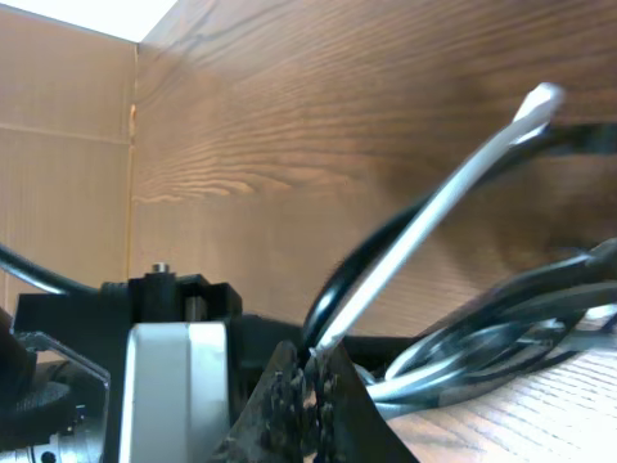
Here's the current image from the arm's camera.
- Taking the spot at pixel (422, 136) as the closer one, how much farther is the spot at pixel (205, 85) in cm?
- roughly 30.0 centimeters
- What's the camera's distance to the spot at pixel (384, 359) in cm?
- roughly 17.2 centimeters
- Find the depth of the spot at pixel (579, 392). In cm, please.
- roughly 22.5 centimeters
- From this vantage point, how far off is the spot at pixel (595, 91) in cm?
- roughly 22.2 centimeters
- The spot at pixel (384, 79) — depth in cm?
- roughly 33.7 centimeters
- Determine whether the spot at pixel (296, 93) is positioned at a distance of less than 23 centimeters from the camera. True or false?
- false
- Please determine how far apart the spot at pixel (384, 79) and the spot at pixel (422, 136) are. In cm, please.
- roughly 6.5 centimeters
